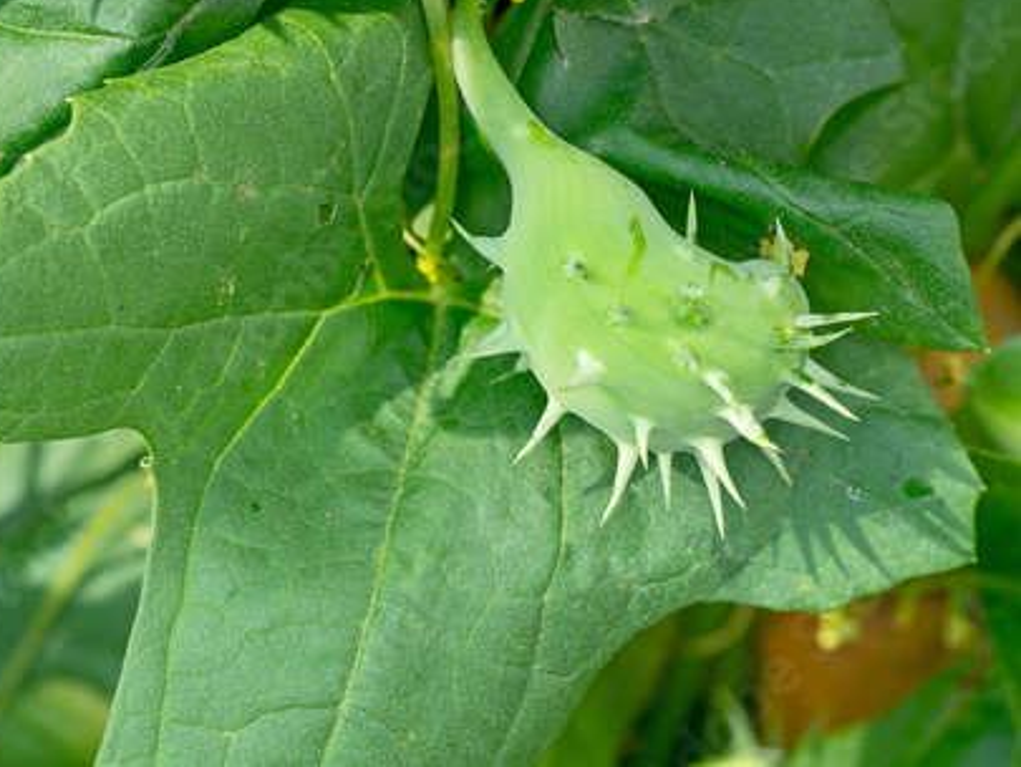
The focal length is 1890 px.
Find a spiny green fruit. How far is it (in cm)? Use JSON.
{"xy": [636, 304], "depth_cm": 19.8}
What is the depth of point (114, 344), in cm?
19.7
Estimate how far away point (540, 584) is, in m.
0.214
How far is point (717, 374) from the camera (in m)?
0.196
